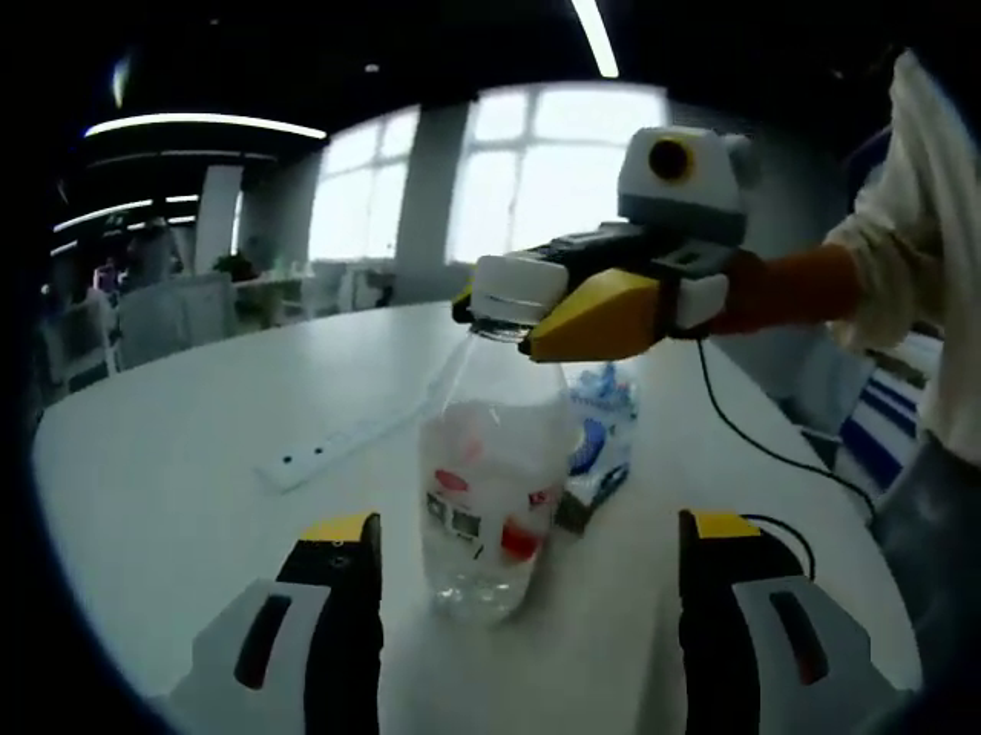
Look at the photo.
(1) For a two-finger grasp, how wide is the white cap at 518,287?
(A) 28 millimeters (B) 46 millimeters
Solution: (A)
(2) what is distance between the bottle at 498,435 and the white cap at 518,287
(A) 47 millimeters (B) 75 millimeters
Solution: (A)
